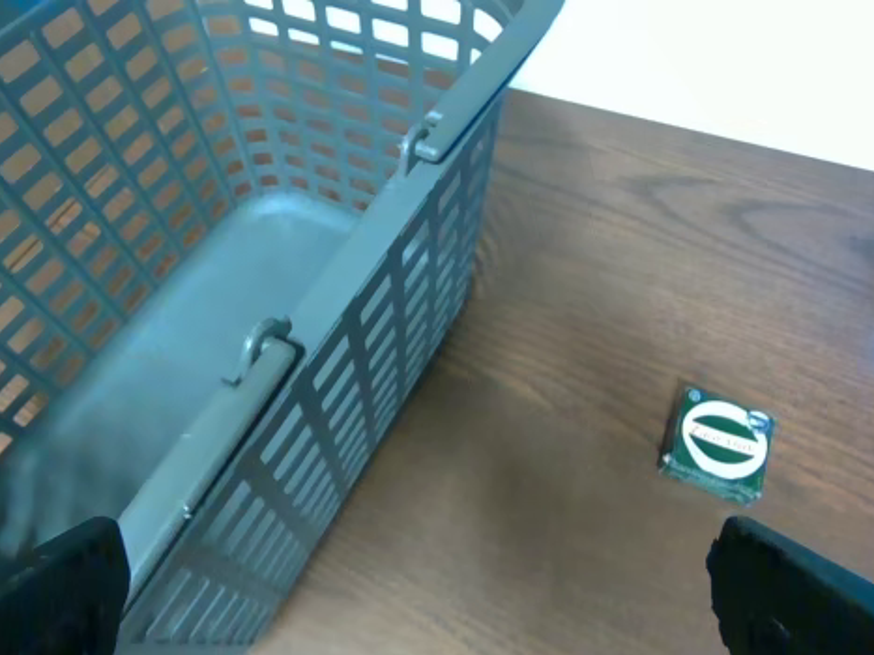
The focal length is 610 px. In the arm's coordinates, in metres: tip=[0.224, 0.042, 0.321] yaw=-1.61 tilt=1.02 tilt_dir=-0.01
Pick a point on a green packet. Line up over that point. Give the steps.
Green packet: pixel (721, 431)
Spot straight below the gripper: below the image
Offset right in the image ≈ 0.201 m
Offset up in the image ≈ 0.149 m
Image right, in the arm's axes = (cos(yaw), sin(yaw)) = (cos(-1.61), sin(-1.61)) = (-0.039, -0.999)
Image up, in the arm's axes = (-sin(yaw), cos(yaw)) = (0.999, -0.039)
Move = offset right * image right + offset up * image up = 0.201 * (-0.039, -0.999) + 0.149 * (0.999, -0.039) = (0.141, -0.207) m
New position = tip + move = (0.224, 0.042) + (0.141, -0.207) = (0.365, -0.165) m
Distance to move = sqrt(0.141^2 + (-0.207)^2) = 0.250 m
Lined up before the move (within 0.02 m)? 0.250 >= 0.02, so no
